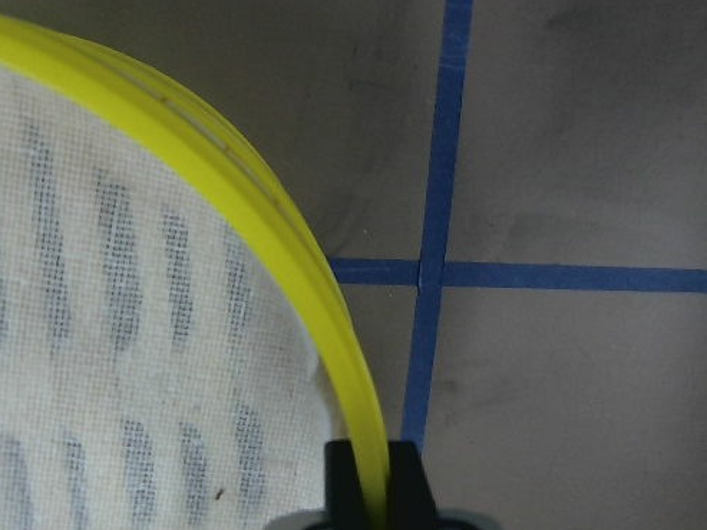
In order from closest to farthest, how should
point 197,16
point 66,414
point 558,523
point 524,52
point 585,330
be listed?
1. point 66,414
2. point 197,16
3. point 524,52
4. point 585,330
5. point 558,523

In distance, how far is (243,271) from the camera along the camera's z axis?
0.16m

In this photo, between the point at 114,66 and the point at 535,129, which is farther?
the point at 535,129

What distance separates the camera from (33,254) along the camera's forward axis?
0.507 feet

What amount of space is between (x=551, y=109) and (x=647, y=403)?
0.14m

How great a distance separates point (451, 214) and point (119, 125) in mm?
163

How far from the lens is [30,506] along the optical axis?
173mm

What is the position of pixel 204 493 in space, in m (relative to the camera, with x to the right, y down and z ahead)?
(-0.039, 0.060, 0.175)

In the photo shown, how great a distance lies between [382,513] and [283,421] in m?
0.04

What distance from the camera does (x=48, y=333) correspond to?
161 mm

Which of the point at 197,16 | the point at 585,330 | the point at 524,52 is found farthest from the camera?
the point at 585,330

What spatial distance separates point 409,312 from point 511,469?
0.09m

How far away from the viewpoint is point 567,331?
275 mm

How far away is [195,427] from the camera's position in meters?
0.17

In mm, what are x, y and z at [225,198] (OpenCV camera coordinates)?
(-22, -12, 113)

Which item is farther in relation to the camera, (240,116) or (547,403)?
(547,403)

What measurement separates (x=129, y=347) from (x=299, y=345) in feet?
0.14

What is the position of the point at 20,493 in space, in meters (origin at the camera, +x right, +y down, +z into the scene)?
(-0.087, 0.060, 0.172)

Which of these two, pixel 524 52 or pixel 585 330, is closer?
pixel 524 52

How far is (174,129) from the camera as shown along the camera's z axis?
0.358ft

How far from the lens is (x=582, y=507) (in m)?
0.30

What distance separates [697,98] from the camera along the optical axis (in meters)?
0.26

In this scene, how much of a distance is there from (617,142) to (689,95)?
0.03 meters
